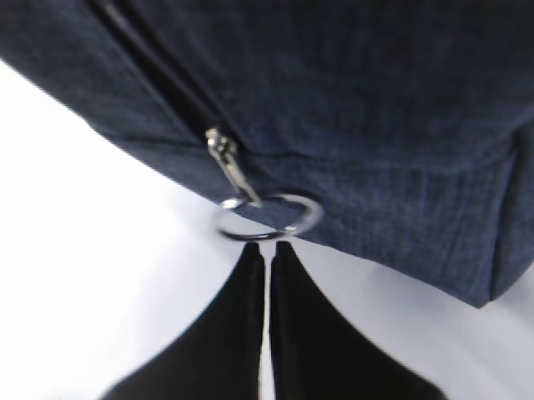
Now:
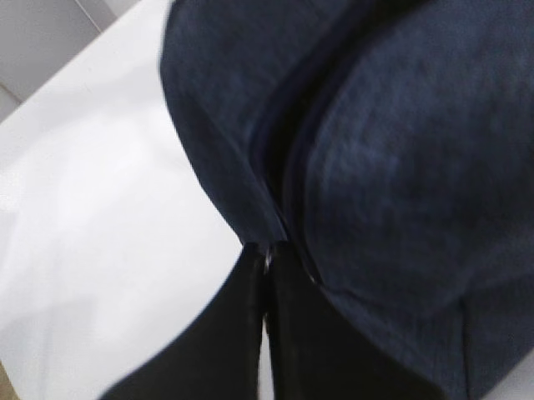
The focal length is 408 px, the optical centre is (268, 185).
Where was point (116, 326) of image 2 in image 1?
[6, 251]
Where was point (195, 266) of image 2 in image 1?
[97, 168]
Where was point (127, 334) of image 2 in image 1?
[19, 260]
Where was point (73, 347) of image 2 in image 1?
out of view
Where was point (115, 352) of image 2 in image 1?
[7, 283]
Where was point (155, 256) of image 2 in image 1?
[47, 161]
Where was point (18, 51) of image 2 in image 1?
out of view
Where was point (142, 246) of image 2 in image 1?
[30, 150]
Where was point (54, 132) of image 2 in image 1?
out of view
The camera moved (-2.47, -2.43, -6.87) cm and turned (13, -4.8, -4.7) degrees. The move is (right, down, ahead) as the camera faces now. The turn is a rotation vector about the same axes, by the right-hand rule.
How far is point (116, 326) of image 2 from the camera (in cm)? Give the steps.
Same point in image 1: (6, 251)
Lens distortion: small
Corrected for the turn = (6, 251) rotated by (-13, 4.8, 4.7) degrees = (30, 324)
Disparity in x = 30 − 116 = -86 px
Pixels from centre = 30 − 268 = -238 px
Depth = (focal length × move right − pixels from centre × move ahead) / disparity = (408 × (-2.47) − (-238) × (-6.87)) / (-86) = (-1007.76 − 1635.06) / (-86) = -2642.82 / (-86) = 30.7 cm
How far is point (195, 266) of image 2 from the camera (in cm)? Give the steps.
Same point in image 1: (97, 168)
Lens distortion: small
Corrected for the turn = (97, 168) rotated by (-13, 4.8, 4.7) degrees = (132, 248)
Disparity in x = 132 − 195 = -63 px
Pixels from centre = 132 − 268 = -136 px
Depth = (focal length × move right − pixels from centre × move ahead) / disparity = (408 × (-2.47) − (-136) × (-6.87)) / (-63) = (-1007.76 − 934.32) / (-63) = -1942.08 / (-63) = 30.8 cm
